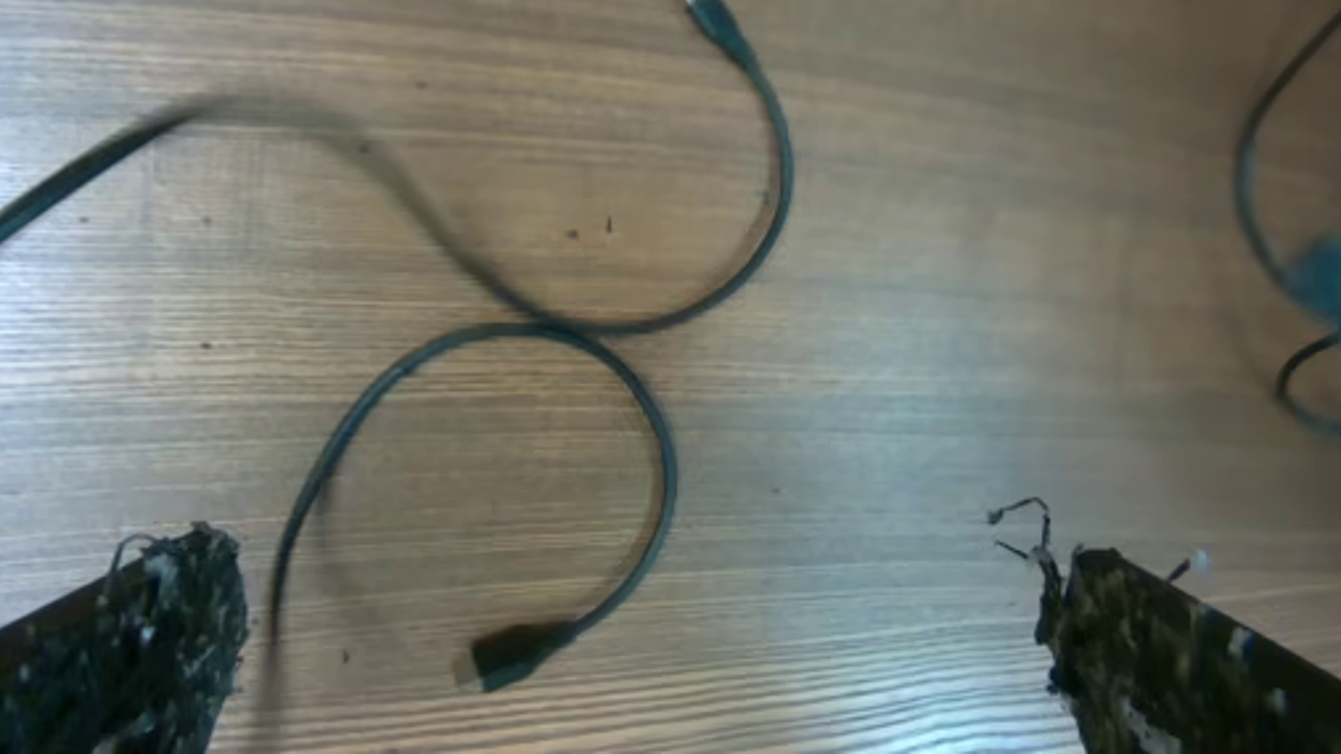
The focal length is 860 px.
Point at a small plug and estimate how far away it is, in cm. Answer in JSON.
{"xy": [506, 652], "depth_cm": 36.4}
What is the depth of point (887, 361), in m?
0.427
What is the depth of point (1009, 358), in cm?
45.1
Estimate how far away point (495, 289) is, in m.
0.363
